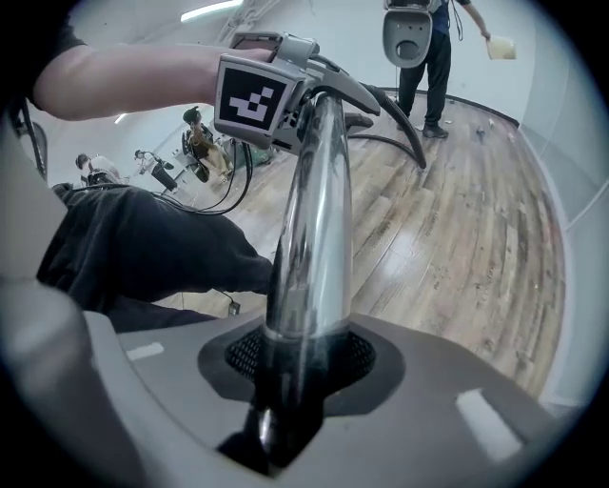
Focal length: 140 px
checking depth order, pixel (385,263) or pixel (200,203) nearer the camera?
Pixel (385,263)
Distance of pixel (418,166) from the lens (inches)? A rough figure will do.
31 inches
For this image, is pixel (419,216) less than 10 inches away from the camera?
No
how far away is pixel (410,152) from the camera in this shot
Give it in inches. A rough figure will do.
33 inches
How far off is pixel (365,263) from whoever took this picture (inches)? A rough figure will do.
25 inches
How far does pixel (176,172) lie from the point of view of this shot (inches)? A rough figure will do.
147 inches
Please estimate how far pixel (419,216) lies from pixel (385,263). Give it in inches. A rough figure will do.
13 inches
